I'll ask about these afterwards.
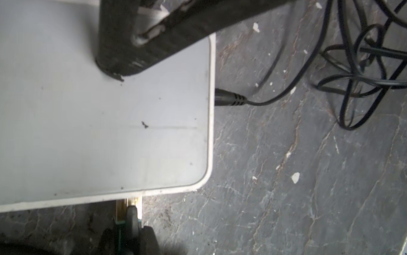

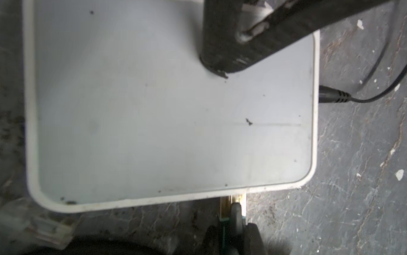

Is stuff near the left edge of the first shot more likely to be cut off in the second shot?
no
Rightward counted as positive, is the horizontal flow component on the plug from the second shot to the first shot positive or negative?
negative
